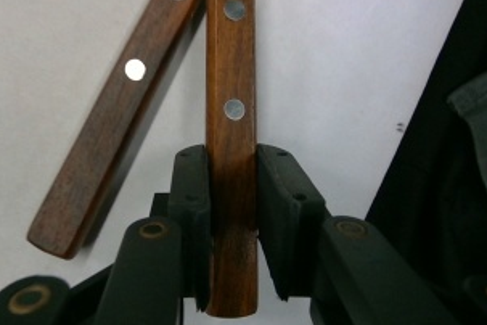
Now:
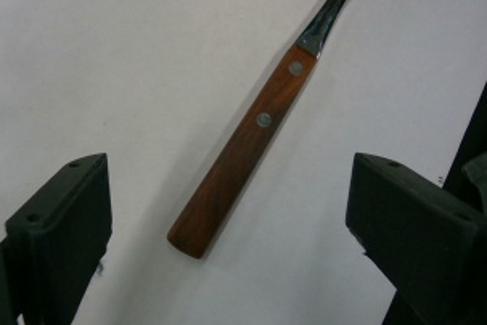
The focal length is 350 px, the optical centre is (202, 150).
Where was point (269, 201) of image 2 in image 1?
[163, 176]
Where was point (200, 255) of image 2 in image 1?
[72, 254]
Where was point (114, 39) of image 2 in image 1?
out of view
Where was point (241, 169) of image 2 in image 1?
[113, 140]
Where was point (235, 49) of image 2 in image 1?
out of view
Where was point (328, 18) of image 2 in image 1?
out of view
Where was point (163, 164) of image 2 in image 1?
[22, 141]
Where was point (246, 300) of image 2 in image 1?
hidden
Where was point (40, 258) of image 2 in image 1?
on the gripper
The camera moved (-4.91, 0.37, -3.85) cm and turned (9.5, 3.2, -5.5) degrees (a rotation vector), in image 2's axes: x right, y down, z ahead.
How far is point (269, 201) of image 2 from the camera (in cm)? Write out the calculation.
Match in image 1: (163, 176)
Lens distortion: small
With the camera's turn undone = (163, 176) rotated by (-9.5, -3.2, 5.5) degrees = (137, 231)
Parallax in x = 137 − 269 = -132 px
Pixels from centre = 137 − 202 = -65 px
Depth = (focal length × move right − pixels from centre × move ahead) ÷ parallax = (350 × (-4.91) − (-65) × (-3.85)) ÷ (-132) = (-1718.5 − 250.25) ÷ (-132) = -1968.75 ÷ (-132) = 14.9 cm
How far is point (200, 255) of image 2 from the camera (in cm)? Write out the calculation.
Match in image 1: (72, 254)
Lens distortion: small
With the camera's turn undone = (72, 254) rotated by (-9.5, -3.2, 5.5) degrees = (27, 309)
Parallax in x = 27 − 200 = -173 px
Pixels from centre = 27 − 202 = -175 px
Depth = (focal length × move right − pixels from centre × move ahead) ÷ parallax = (350 × (-4.91) − (-175) × (-3.85)) ÷ (-173) = (-1718.5 − 673.75) ÷ (-173) = -2392.25 ÷ (-173) = 13.8 cm
